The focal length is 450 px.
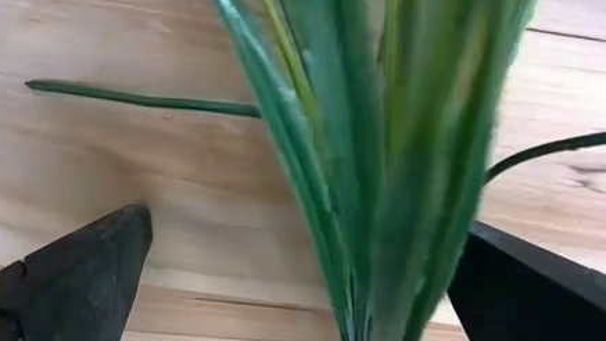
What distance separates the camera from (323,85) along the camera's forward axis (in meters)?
0.093

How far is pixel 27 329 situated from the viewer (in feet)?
0.190

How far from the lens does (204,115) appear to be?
0.099 meters

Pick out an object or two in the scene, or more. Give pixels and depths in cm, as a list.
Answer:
- blue flower [390, 136]: 9.4 cm

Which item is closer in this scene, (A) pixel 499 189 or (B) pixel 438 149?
(B) pixel 438 149

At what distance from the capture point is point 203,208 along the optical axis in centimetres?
10.6

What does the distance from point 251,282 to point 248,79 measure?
5.2cm

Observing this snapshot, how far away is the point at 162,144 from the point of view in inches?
3.92

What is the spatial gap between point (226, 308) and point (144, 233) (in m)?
0.030

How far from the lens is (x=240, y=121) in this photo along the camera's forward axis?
101 millimetres

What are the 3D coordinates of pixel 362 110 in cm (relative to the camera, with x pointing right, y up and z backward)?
(1.2, 1.2, -9.3)

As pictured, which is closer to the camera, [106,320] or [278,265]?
[106,320]

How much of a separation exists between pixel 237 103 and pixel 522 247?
0.208ft

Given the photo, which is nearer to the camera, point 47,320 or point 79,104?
point 47,320

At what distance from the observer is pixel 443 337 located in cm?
12.9

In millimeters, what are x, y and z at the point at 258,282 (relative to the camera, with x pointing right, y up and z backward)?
(-12, -28, -115)

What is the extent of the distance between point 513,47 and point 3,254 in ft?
0.418

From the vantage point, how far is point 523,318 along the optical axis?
3.21 inches
